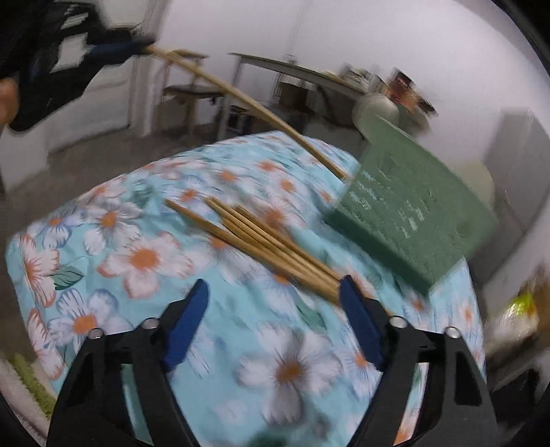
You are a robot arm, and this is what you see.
Of the point at column 168, row 340 and the point at column 319, row 104, which sits deeper in the scene?
the point at column 319, row 104
Tell me how far into the scene the point at column 141, row 173 sits, measured from the camera. I need it in millimeters.
223 mm
Camera distance of the point at column 393, row 243? I need it in millimeters.
218 mm
Depth estimate for the point at column 354, row 161, please. I need it in millimeters.
451 mm
Where along the depth axis is the point at column 169, row 131, counting from the camera? I need it in millimeters.
1488 mm
Report the depth value at the point at column 352, row 77. I need it in millimeters.
1037 mm
